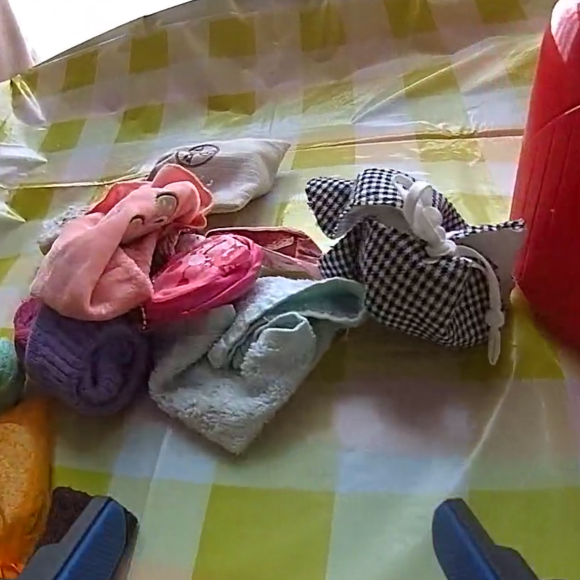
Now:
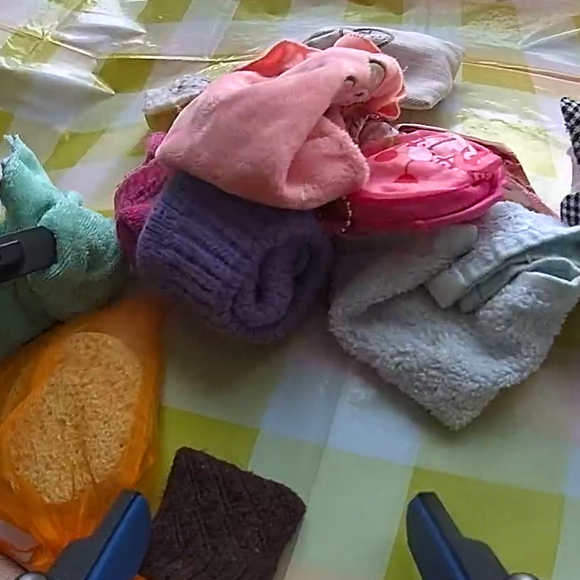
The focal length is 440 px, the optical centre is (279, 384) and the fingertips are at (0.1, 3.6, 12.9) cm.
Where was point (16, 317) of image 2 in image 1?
out of view
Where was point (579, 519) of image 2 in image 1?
[348, 509]
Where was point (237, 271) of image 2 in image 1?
[75, 367]
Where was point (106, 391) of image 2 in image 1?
[14, 462]
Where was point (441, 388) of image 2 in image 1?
[217, 425]
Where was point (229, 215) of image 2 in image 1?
[69, 329]
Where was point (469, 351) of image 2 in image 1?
[235, 395]
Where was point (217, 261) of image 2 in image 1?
[63, 363]
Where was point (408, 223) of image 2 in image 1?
[180, 315]
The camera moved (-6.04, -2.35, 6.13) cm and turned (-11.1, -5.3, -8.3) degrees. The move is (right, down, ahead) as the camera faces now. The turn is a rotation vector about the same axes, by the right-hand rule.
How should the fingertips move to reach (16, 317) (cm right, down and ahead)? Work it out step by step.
In image 1: out of view, so can't triangulate
Depth by eye ~ 17.5 cm
Right of the camera ~ -12.1 cm
Down from the camera ~ -3.1 cm
Offset = (right, down, depth) - fingertips = (-12.1, -3.1, 17.5) - (0.1, 3.6, 12.9) = (-12.2, -6.7, 4.6) cm
Would closing now pinch that exact spot? no
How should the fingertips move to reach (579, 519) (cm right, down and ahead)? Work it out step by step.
In image 1: (348, 509)
Lens distortion: too large to triangulate
Depth by eye ~ 11.6 cm
Right of the camera ~ 10.0 cm
Down from the camera ~ 4.5 cm
Offset = (right, down, depth) - fingertips = (10.0, 4.5, 11.6) - (0.1, 3.6, 12.9) = (9.9, 0.9, -1.3) cm
Would closing now pinch that exact spot? no
